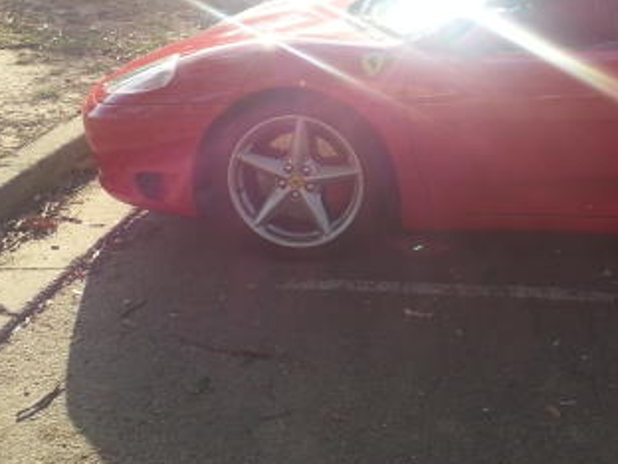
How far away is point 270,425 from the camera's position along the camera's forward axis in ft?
9.97

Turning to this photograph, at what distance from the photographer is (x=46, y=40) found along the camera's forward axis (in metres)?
7.43

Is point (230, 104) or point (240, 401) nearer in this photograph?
point (240, 401)

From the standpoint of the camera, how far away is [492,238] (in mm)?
4245

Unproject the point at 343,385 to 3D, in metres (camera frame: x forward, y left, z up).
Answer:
(3.22, -0.11, -0.47)

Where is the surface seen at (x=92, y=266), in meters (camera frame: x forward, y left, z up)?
(4.17, 0.84, -0.13)

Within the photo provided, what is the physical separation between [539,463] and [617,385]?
0.50m

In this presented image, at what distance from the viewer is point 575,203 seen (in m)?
3.68

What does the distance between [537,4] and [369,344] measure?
1.45 metres

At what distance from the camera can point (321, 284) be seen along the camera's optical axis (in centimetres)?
391

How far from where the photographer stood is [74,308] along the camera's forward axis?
382 centimetres

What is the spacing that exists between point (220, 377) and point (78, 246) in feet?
4.31

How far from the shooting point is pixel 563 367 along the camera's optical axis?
10.6 feet

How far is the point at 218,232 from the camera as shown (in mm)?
4188

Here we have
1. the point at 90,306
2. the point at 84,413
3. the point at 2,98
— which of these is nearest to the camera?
the point at 84,413

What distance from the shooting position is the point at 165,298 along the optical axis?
3.85 m

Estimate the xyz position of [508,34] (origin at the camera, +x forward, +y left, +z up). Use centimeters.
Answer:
(373, -74, 73)

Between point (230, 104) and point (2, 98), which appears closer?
point (230, 104)

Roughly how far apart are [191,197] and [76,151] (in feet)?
4.73

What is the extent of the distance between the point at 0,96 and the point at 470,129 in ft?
11.0

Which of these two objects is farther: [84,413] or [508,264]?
[508,264]

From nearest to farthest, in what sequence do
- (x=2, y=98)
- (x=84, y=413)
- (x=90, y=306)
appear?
(x=84, y=413), (x=90, y=306), (x=2, y=98)

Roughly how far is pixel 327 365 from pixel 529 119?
1129mm
